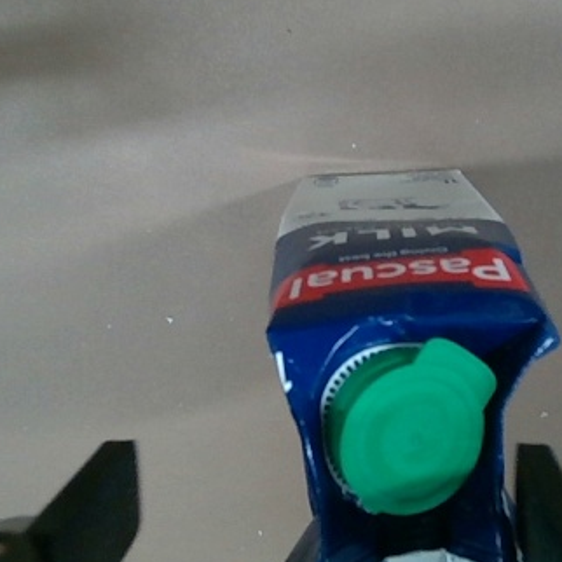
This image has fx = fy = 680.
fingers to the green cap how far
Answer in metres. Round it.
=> 0.05
